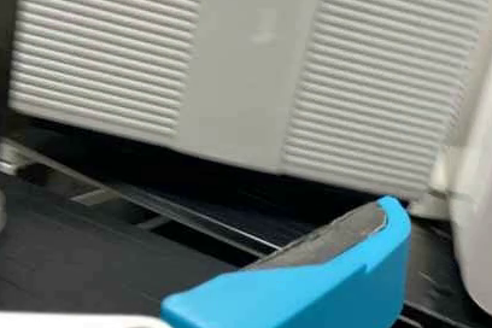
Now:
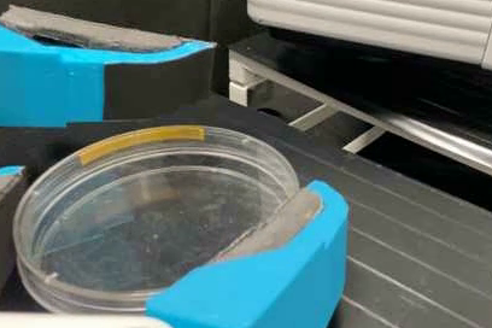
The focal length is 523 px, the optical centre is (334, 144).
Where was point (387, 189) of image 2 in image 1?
[90, 220]
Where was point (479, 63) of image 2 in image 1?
[171, 148]
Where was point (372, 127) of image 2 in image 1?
[102, 191]
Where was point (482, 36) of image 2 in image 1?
[171, 132]
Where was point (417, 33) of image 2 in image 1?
[131, 127]
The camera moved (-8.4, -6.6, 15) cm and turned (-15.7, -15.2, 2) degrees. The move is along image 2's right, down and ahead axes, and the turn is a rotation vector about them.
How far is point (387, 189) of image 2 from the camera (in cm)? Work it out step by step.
In image 1: (90, 220)
Lens distortion: small
Corrected for the turn = (90, 220) rotated by (15.7, 15.2, -2) degrees = (245, 80)
Shift in x = 245 - 387 = -142 px
Pixels from centre = 245 - 334 = -89 px
Depth = (focal length * move right - pixels from centre * move ahead) / shift = (523 * (-8.4) - (-89) * 15) / (-142) = (-4393.2 - (-1335)) / (-142) = -3058.2 / (-142) = 21.5 cm
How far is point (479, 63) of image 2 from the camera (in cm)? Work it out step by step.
In image 1: (171, 148)
Lens distortion: small
Corrected for the turn = (171, 148) rotated by (15.7, 15.2, -2) degrees = (310, 7)
Shift in x = 310 - 479 = -169 px
Pixels from centre = 310 - 334 = -24 px
Depth = (focal length * move right - pixels from centre * move ahead) / shift = (523 * (-8.4) - (-24) * 15) / (-169) = (-4393.2 - (-360)) / (-169) = -4033.2 / (-169) = 23.9 cm
